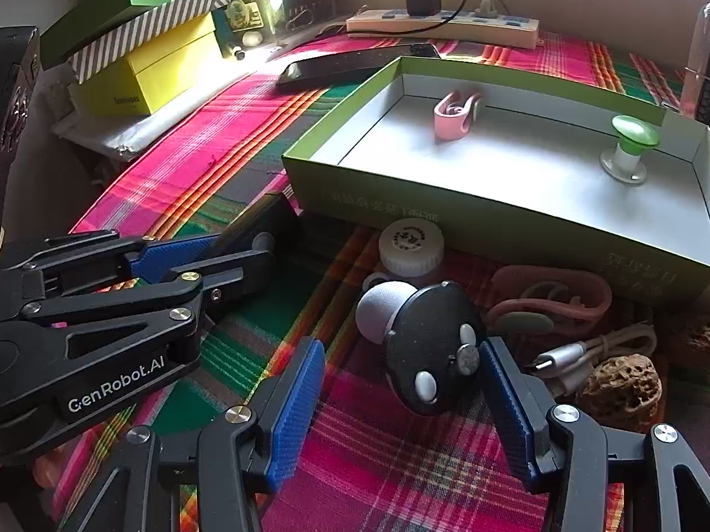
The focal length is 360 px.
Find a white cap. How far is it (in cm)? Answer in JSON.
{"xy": [411, 244], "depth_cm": 14.0}
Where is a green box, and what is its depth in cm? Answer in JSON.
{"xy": [517, 192], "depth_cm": 18.1}
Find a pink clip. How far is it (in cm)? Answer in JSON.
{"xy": [453, 119], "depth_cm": 20.5}
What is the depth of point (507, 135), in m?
0.215
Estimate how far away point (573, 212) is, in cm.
16.9
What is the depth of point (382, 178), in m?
0.142
